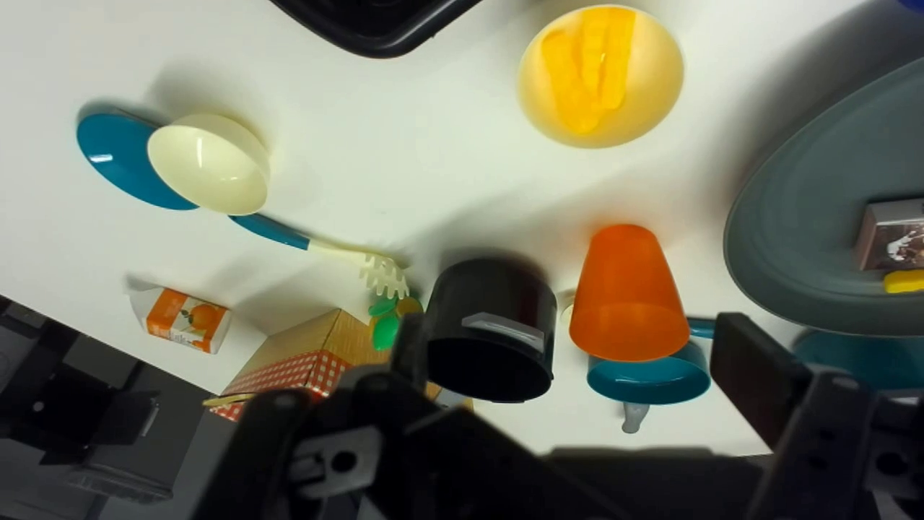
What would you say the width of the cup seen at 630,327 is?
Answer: Approx. 7.2 centimetres.
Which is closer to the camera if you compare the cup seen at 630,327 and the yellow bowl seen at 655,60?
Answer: The yellow bowl.
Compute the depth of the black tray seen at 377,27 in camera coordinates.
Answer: Approx. 27.7 centimetres.
